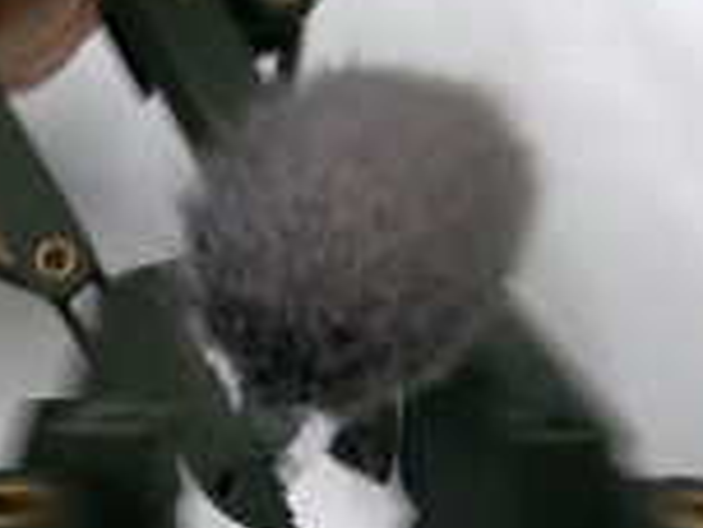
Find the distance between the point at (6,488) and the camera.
Around 6.8 cm.
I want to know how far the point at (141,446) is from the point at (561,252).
Around 20.0 cm.
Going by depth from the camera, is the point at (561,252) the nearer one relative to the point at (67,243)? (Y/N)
N.
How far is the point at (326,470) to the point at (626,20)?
Around 15.7 cm.
